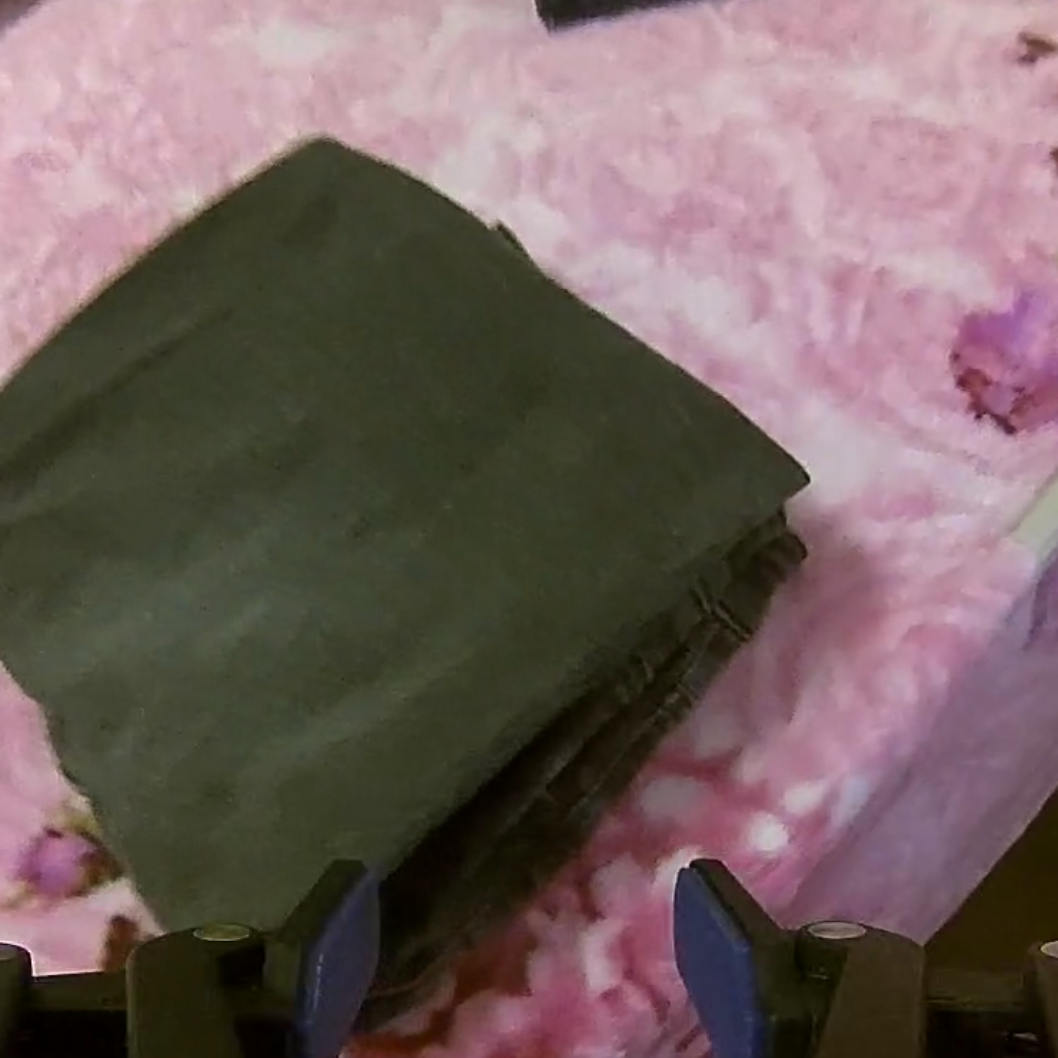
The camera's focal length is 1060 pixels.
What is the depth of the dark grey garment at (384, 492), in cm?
33.5
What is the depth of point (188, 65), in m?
0.556
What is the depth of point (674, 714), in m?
0.306
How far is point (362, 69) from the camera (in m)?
0.517
